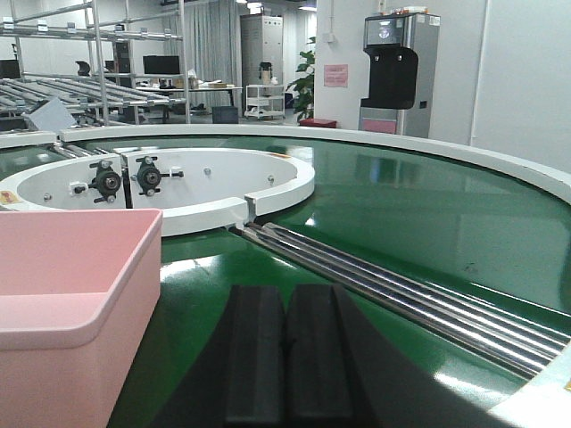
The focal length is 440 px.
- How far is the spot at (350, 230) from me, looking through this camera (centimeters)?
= 71.0
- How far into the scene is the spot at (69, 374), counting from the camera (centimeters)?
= 28.0
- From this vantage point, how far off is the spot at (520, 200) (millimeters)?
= 849
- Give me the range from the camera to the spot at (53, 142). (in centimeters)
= 141.5
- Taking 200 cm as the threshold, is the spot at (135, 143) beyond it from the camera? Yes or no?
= no
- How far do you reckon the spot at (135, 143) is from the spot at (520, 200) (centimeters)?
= 114.8
